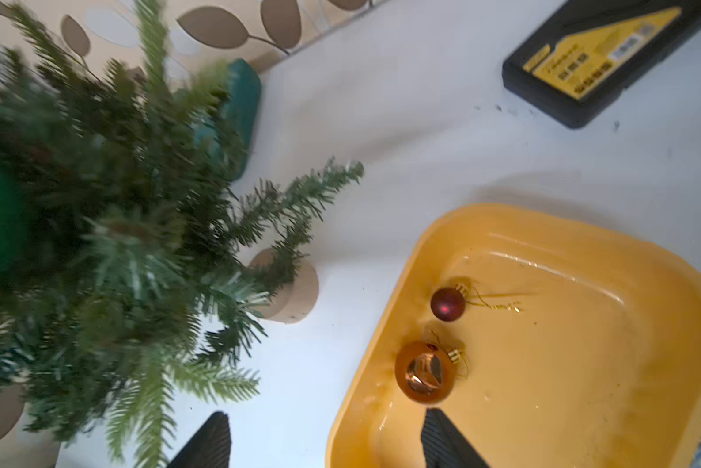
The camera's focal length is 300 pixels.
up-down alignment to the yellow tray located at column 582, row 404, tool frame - 90 mm down
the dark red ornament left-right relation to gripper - Right
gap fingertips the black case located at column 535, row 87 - 311 mm
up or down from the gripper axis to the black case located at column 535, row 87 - Up
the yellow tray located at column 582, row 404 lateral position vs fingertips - 183 mm right
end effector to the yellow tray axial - 83 mm
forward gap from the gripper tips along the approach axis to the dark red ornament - 148 mm
